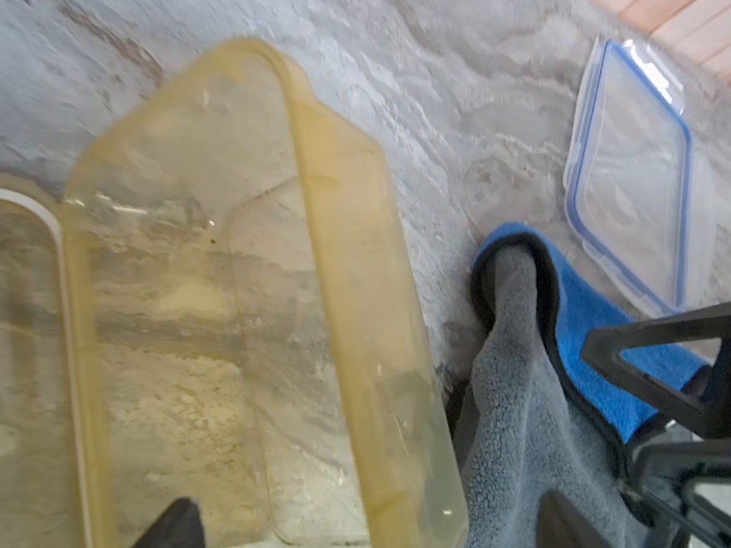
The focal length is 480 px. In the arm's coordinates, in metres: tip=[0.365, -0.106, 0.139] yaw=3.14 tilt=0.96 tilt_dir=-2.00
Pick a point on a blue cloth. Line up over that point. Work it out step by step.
Blue cloth: at (584, 311)
Spot straight below the gripper: (217, 482)
Offset right in the picture ≈ 0.190 m
Offset up in the picture ≈ 0.080 m
Picture right, in the arm's axes = (cos(yaw), sin(yaw)) = (cos(3.14), sin(3.14)) = (-1.000, 0.002)
Picture up, in the arm's axes = (-sin(yaw), cos(yaw)) = (-0.002, -1.000)
Move = offset right * picture right + offset up * picture up = 0.190 * (-1.000, 0.002) + 0.080 * (-0.002, -1.000) = (-0.190, -0.080) m
Goal = tip + move = (0.365, -0.106) + (-0.190, -0.080) = (0.175, -0.186) m
Distance to move = sqrt((-0.190)^2 + (-0.080)^2) = 0.206 m
Lined up before moving (within 0.02 m)? 0.206 >= 0.02, so no
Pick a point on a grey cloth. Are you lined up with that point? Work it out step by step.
Grey cloth: at (528, 443)
Spot straight below the gripper: (217, 482)
Offset right in the picture ≈ 0.146 m
Offset up in the picture ≈ 0.013 m
Picture right, in the arm's axes = (cos(yaw), sin(yaw)) = (cos(3.14), sin(3.14)) = (-1.000, 0.002)
Picture up, in the arm's axes = (-sin(yaw), cos(yaw)) = (-0.002, -1.000)
Move = offset right * picture right + offset up * picture up = 0.146 * (-1.000, 0.002) + 0.013 * (-0.002, -1.000) = (-0.146, -0.013) m
Goal = tip + move = (0.365, -0.106) + (-0.146, -0.013) = (0.219, -0.119) m
Distance to move = sqrt((-0.146)^2 + (-0.013)^2) = 0.147 m
Lined up (within 0.02 m)? 0.147 >= 0.02, so no
